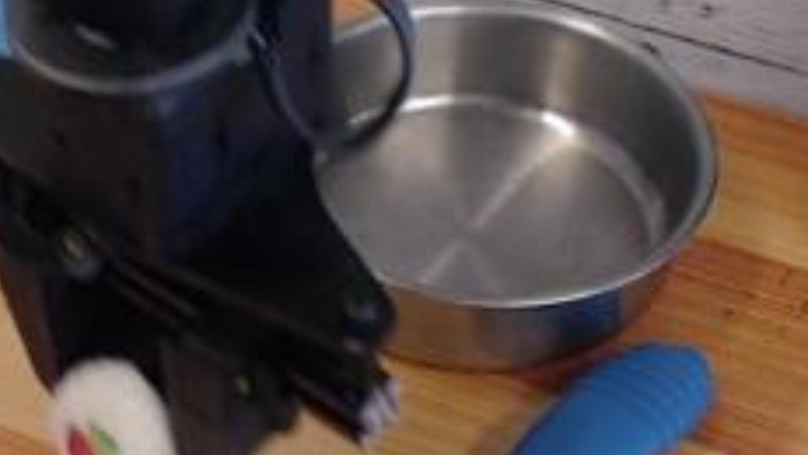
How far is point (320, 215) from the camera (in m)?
0.361
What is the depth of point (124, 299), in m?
0.418
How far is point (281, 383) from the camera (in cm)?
37.0
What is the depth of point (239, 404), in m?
0.368
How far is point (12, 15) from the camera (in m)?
0.333
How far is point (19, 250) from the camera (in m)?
0.386
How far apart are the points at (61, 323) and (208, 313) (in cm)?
4.1
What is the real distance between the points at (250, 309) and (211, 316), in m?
0.011
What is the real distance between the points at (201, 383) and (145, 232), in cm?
3.1
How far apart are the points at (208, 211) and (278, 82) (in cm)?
2.5
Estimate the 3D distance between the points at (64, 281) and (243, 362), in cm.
5.0
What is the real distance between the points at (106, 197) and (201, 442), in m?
0.055
